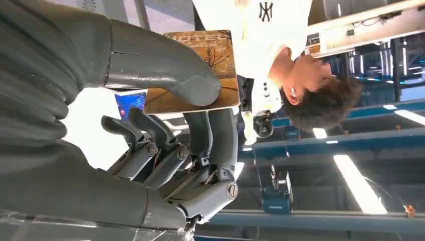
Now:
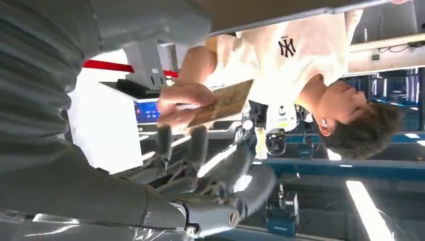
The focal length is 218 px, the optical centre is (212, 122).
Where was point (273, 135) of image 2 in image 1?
[260, 118]
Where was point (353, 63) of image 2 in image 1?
[329, 40]
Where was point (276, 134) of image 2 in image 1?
[263, 116]
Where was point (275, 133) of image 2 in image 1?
[262, 115]
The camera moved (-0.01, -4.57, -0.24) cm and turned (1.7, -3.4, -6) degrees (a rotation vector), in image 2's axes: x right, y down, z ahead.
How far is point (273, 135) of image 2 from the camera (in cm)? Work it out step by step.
In image 1: (260, 118)
Lens distortion: small
Without the rotation = (260, 118) rotated by (-1.7, 3.4, 6) degrees = (274, 130)
Parallax in y = 130 − 135 = -5 px, too small to triangulate
Depth ≈ 204.7 cm
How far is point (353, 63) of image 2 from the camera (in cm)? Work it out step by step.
In image 1: (329, 40)
Lens distortion: small
Without the rotation = (329, 40) rotated by (-1.7, 3.4, 6) degrees = (353, 58)
Parallax in y = 58 − 63 = -5 px, too small to triangulate
Depth ≈ 201.3 cm
